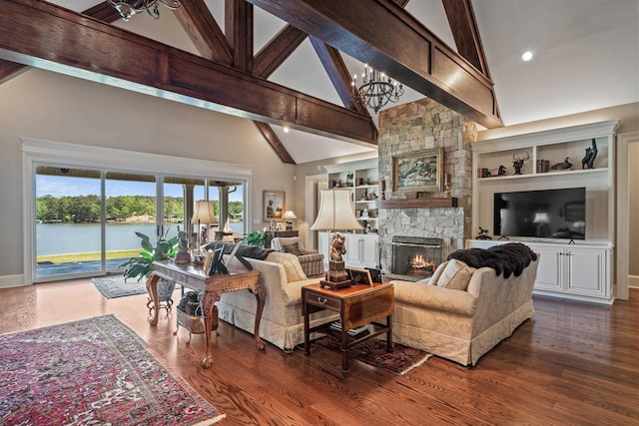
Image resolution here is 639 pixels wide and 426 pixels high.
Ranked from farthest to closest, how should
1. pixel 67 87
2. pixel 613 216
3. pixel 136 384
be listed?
pixel 67 87
pixel 613 216
pixel 136 384

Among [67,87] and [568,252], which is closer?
[568,252]

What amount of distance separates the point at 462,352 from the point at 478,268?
74cm

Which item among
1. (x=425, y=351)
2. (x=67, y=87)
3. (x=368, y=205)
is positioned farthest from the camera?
(x=368, y=205)

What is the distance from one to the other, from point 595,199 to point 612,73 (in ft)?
6.01

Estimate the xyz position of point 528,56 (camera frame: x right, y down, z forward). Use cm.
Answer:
(311, -233, 489)

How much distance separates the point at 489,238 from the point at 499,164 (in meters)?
1.41

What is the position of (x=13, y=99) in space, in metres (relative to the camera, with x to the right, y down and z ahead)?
(-5.37, -2.00, 5.76)

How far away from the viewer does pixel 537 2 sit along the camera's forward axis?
4.25 metres

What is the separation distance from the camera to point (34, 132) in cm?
597

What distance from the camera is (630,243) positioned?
6176 millimetres

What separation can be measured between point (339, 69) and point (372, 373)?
5341 mm

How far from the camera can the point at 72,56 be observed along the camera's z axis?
326 cm

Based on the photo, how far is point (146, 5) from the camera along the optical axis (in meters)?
2.41

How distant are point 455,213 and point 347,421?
4822mm

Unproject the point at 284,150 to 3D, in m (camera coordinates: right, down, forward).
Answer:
(-1.06, -1.89, 9.84)

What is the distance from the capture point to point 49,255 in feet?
20.9

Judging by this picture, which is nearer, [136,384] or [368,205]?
[136,384]

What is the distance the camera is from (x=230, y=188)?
29.8 ft

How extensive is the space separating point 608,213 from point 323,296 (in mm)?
4868

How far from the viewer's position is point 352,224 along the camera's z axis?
2.85 meters

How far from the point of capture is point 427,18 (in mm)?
4977

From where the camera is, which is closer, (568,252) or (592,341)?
(592,341)
